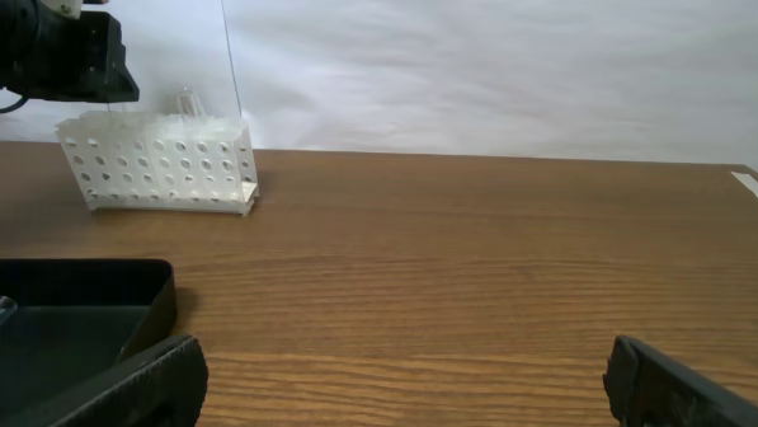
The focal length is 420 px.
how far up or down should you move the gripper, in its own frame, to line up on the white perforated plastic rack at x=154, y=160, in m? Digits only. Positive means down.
0.06
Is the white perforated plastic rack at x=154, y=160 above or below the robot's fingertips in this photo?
above
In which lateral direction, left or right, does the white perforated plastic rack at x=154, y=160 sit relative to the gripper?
left
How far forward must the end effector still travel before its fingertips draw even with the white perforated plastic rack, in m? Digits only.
0.34
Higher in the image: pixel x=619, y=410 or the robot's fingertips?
the robot's fingertips
